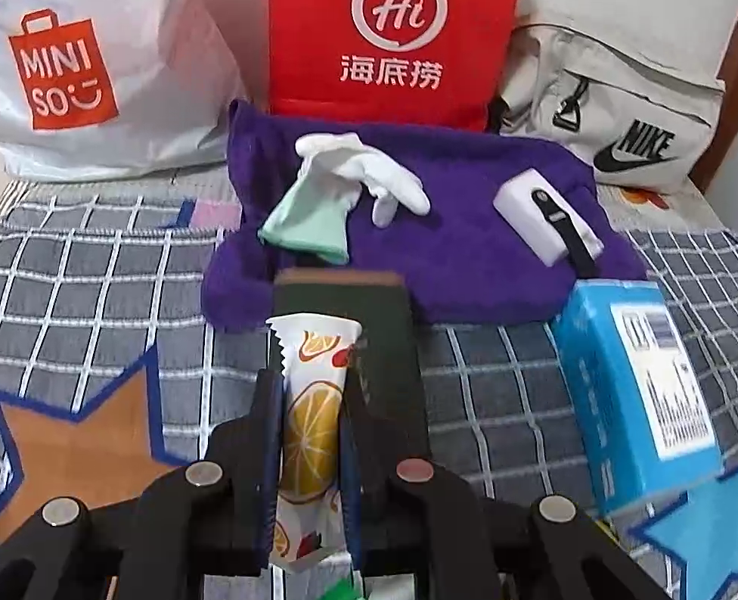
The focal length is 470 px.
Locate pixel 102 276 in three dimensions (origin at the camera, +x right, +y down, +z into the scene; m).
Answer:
(-0.201, -0.015, 0.311)

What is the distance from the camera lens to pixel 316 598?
0.689 feet

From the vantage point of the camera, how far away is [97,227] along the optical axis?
0.34 m

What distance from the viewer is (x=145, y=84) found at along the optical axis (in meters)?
0.29

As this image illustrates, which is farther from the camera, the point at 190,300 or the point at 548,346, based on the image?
the point at 548,346

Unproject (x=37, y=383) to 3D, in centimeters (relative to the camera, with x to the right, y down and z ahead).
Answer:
(-21.6, 6.1, 24.7)

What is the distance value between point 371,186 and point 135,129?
0.652ft

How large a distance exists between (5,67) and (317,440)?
0.39m

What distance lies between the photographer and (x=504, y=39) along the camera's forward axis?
1.253ft

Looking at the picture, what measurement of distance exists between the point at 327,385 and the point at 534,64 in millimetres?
464

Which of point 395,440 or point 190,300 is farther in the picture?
point 190,300

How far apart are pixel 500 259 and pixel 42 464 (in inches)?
14.77

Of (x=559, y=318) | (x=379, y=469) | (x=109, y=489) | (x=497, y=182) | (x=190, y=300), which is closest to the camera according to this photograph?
(x=379, y=469)

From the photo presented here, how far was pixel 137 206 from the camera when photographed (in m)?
0.36

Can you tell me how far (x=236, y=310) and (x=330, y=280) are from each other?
0.229 feet

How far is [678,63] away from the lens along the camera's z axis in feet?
1.46

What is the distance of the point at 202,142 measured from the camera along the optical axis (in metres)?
0.37

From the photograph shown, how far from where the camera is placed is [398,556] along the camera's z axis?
2.75 inches

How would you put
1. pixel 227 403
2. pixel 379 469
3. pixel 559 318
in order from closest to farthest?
pixel 379 469, pixel 227 403, pixel 559 318

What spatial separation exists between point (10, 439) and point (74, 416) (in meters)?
0.05

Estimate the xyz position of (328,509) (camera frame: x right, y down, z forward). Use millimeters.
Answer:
(-9, 53, 109)

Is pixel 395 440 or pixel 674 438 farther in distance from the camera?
pixel 674 438

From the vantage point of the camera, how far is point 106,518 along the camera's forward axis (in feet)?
0.22
